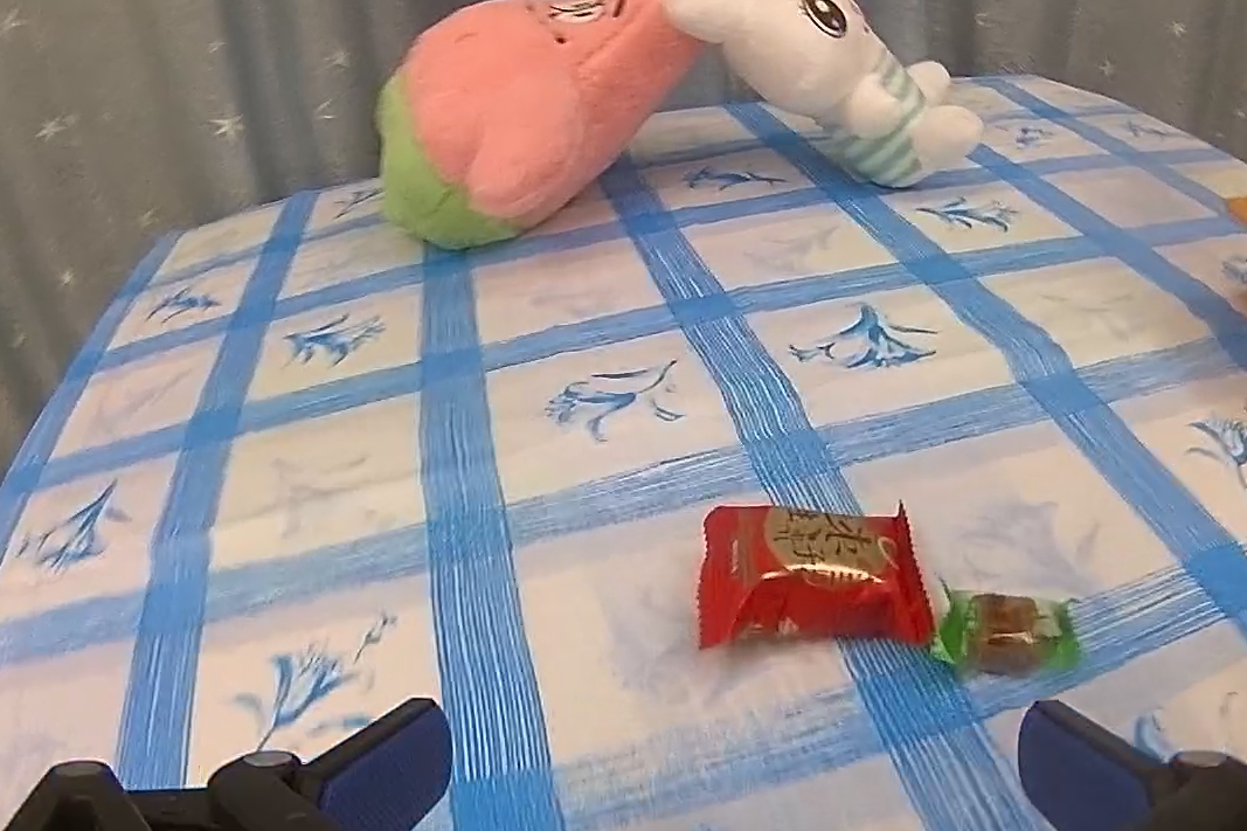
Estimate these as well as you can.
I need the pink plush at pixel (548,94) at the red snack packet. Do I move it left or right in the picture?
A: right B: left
A: right
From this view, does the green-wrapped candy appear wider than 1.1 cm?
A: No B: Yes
B: Yes
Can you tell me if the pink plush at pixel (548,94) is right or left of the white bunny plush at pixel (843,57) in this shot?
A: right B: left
B: left
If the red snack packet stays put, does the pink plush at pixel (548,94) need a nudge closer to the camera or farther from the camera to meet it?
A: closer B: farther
A: closer
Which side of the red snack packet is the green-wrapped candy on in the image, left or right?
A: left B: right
B: right
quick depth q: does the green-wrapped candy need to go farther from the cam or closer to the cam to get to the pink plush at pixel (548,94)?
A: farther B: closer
A: farther
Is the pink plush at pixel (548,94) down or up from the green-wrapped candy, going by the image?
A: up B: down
A: up
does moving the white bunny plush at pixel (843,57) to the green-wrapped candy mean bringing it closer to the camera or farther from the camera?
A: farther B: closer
B: closer
